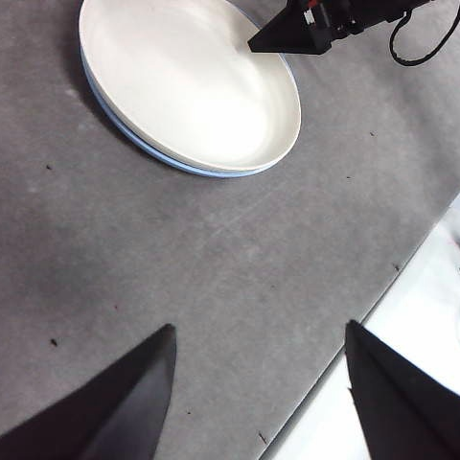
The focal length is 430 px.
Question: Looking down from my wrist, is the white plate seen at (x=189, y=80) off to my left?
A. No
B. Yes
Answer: B. Yes

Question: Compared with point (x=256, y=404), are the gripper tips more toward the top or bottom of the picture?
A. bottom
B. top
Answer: B. top

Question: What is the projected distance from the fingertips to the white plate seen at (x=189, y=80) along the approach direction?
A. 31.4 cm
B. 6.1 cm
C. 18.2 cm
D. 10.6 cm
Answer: A. 31.4 cm

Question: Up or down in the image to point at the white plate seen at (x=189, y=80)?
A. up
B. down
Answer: A. up

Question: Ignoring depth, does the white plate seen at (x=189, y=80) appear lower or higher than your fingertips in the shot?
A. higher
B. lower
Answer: A. higher

